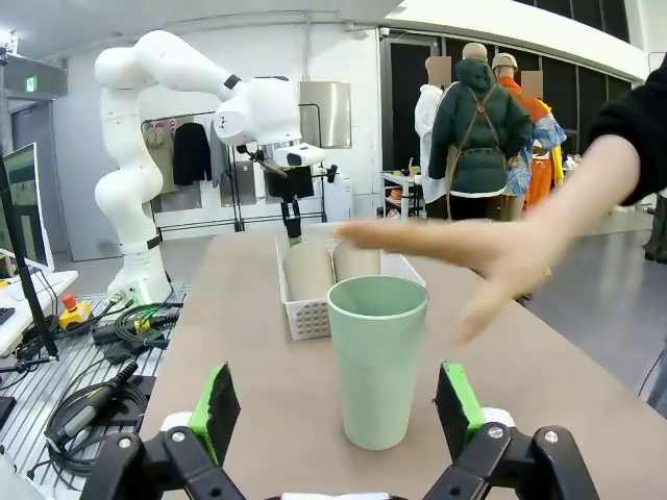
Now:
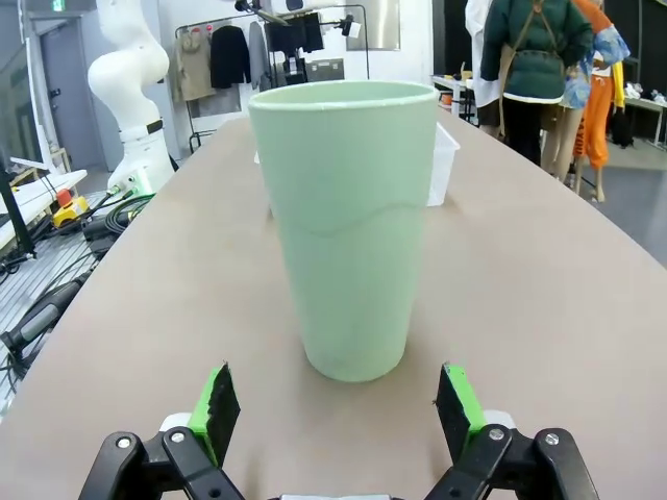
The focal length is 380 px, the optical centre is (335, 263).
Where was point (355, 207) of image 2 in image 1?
[391, 360]
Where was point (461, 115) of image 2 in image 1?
[410, 209]
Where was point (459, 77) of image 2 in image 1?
[407, 173]
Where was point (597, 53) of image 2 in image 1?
[536, 141]
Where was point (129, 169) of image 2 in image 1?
[130, 279]
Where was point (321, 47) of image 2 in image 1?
[312, 193]
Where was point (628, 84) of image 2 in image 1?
[568, 157]
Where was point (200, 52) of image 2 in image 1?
[164, 148]
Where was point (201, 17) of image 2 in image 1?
[168, 112]
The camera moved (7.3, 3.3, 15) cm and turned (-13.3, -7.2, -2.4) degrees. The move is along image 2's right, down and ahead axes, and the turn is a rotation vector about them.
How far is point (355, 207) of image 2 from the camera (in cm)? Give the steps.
Match in image 1: (391, 360)
Lens distortion: small
Without the rotation = (391, 360) rotated by (13.3, 7.2, 2.4) degrees = (436, 274)
Disparity in x = 436 - 355 = 81 px
Pixels from centre = 436 - 335 = 101 px
Depth = (focal length · move right - pixels from centre · move ahead) / disparity = (380 · 7.3 - 101 · 15) / 81 = (2774 - 1515) / 81 = 1259 / 81 = 15.5 cm
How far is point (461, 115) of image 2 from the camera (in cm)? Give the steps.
Match in image 1: (410, 209)
Lens distortion: too large to triangulate
Depth ≈ 270.9 cm
